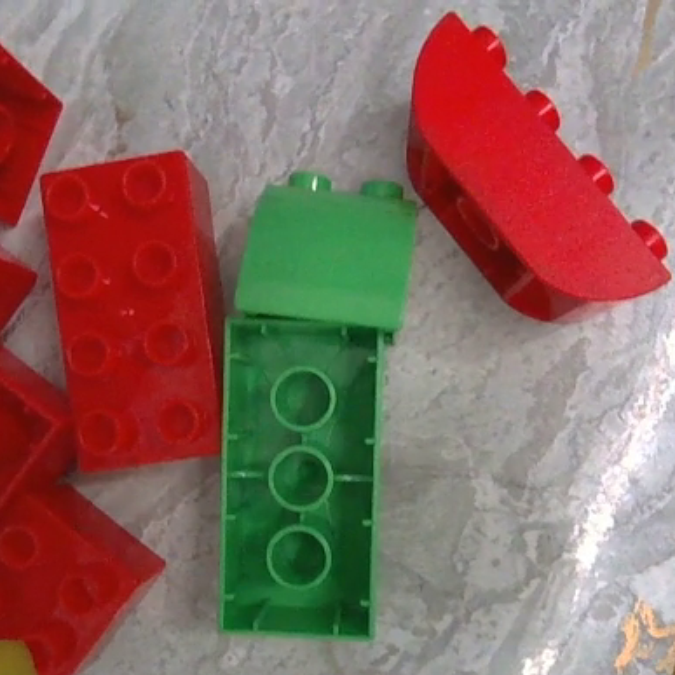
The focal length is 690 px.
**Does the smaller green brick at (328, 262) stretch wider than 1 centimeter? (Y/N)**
Y.

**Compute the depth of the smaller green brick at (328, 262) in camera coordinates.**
13.1 centimeters.

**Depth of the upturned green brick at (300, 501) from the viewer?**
14.1 centimeters.

